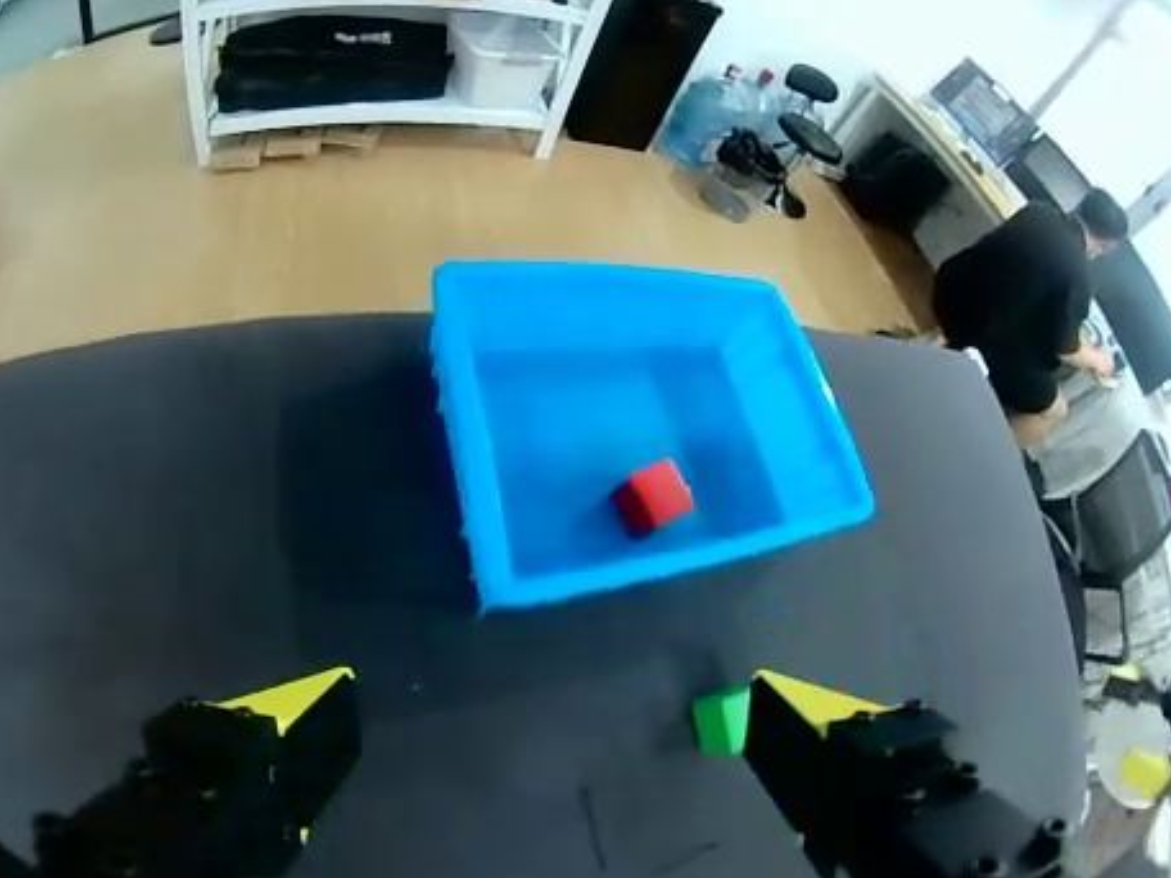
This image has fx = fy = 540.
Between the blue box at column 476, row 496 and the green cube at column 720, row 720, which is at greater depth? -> the green cube
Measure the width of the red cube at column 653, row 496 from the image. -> 39 mm
